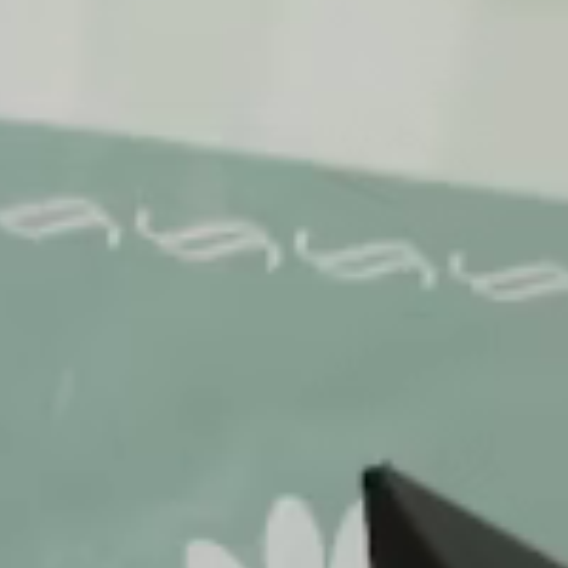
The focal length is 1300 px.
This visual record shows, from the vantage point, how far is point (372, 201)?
0.950 ft

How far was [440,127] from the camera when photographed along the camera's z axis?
28.7 cm

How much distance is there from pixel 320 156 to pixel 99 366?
0.223 ft

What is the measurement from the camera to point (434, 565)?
16.7cm

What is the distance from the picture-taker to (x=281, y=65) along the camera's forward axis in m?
0.277

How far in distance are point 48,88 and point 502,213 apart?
0.341 feet

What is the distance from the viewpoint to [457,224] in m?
0.295

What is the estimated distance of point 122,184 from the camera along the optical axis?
27.9 centimetres

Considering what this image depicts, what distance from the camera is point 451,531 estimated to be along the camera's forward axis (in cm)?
17.2

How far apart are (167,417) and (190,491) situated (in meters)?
0.019

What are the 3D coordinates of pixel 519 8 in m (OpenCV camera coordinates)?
(0.049, -0.058, 0.282)

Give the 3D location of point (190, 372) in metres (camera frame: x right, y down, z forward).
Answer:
(-0.021, 0.020, 0.295)

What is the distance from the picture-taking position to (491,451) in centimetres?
31.3

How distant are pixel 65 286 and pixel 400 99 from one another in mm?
83

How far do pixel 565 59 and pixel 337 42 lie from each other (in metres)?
0.049

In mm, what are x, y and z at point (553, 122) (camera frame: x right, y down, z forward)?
(58, -35, 291)

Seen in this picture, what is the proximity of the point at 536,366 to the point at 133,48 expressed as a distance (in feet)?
0.388

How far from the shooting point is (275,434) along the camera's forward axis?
0.302 metres
